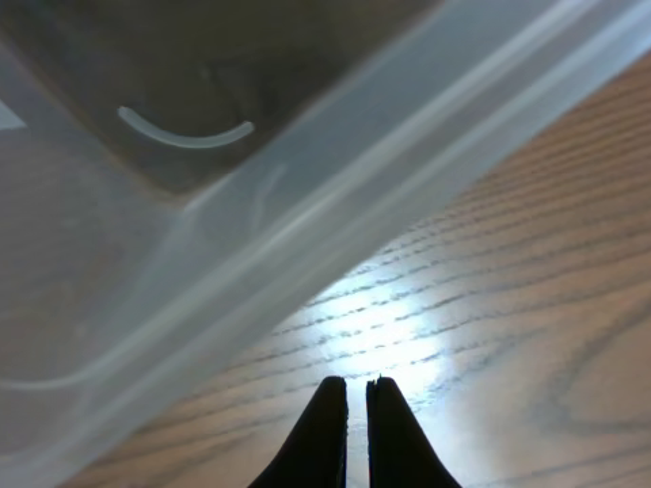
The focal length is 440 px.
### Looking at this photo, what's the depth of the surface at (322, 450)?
Approximately 6.3 cm

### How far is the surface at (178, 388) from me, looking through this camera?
Approximately 16.7 cm

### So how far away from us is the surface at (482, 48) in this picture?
Approximately 13.6 cm

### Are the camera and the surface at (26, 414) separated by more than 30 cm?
No

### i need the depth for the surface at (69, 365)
Approximately 15.9 cm

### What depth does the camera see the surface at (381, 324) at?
Approximately 16.3 cm

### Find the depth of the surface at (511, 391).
Approximately 17.5 cm

